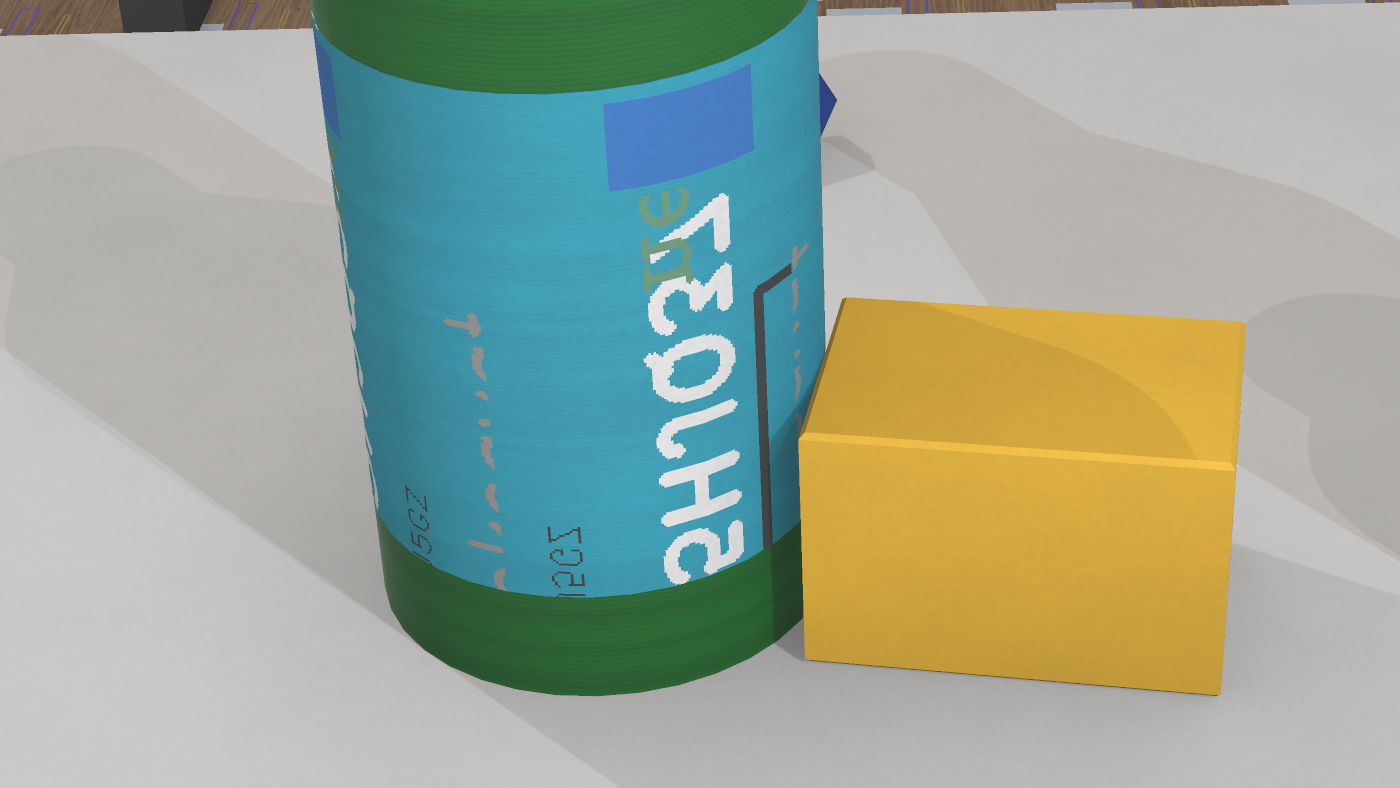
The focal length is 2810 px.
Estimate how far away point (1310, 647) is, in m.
0.35
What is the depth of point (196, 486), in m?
0.39
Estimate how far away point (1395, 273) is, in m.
0.42
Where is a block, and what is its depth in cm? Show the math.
Position in the image: (1022, 493)
Edge pixels: (800, 479), (1233, 509)
Span in pixels = sqrt((1233 - 800)**2 + (509 - 479)**2) = 434 px
Physical span ~ 5.1 cm
Depth = focal length * physical span / span in pixels = 2810 * 5.1 / 434 = 33.0 cm
